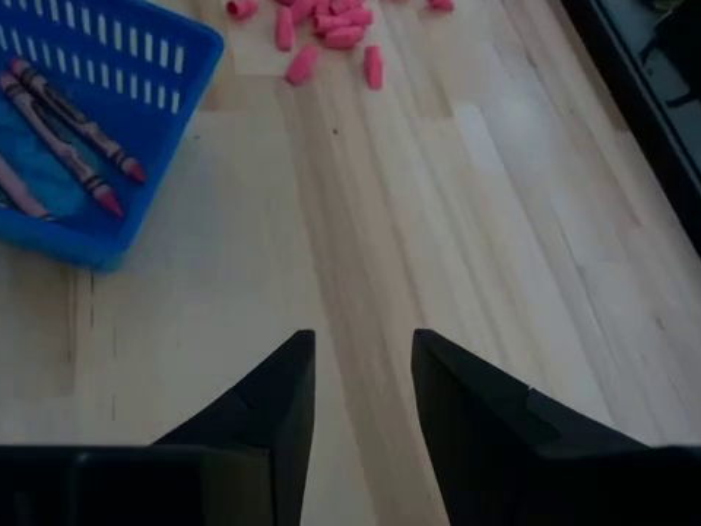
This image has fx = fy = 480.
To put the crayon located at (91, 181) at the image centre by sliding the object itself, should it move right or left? right
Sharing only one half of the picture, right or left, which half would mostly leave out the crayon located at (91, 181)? right
